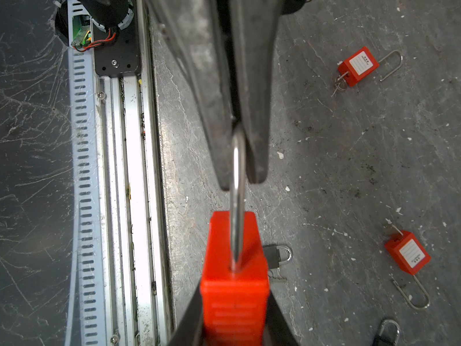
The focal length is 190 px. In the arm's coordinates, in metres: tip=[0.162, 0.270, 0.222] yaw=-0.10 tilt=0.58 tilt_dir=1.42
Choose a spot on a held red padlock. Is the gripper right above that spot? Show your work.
Held red padlock: at (235, 278)
Where the gripper would land: (230, 284)
Error right in the picture ≈ -0.001 m
Error up in the picture ≈ 0.017 m
Picture right, in the arm's axes = (cos(yaw), sin(yaw)) = (cos(-0.10), sin(-0.10)) = (0.995, -0.100)
Picture up, in the arm's axes = (-sin(yaw), cos(yaw)) = (0.100, 0.995)
Move = error right * picture right + error up * picture up = -0.001 * (0.995, -0.100) + 0.017 * (0.100, 0.995) = (0.001, 0.017) m
Goal = tip + move = (0.162, 0.270) + (0.001, 0.017) = (0.163, 0.287) m
Length of the move = sqrt(0.001^2 + 0.017^2) = 0.017 m
Lined up (within 0.02 m)? 0.017 < 0.02, so yes
